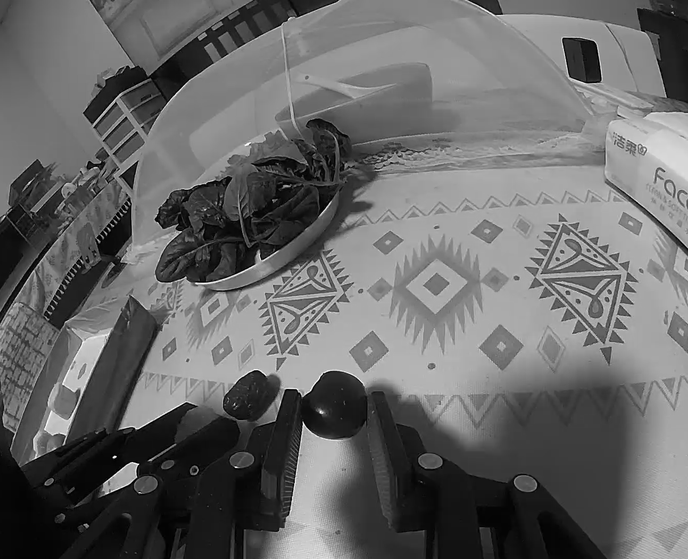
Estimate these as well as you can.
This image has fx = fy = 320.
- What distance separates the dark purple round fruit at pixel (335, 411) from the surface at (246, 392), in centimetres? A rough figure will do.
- I get 7 cm.
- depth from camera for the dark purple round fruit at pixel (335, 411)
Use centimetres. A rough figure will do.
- About 11 cm from the camera.
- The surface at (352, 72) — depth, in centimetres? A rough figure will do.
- 35 cm.
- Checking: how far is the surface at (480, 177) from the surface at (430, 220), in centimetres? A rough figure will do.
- The distance is about 7 cm.
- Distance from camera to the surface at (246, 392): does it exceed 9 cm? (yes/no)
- Yes.
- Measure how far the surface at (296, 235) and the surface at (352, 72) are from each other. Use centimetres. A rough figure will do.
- 27 cm
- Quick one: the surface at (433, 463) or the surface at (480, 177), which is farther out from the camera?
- Farther: the surface at (480, 177)
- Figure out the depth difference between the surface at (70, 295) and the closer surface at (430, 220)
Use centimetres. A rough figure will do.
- The surface at (70, 295) sits 81 cm further back.
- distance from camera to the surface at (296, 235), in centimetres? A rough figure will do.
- 24 cm.
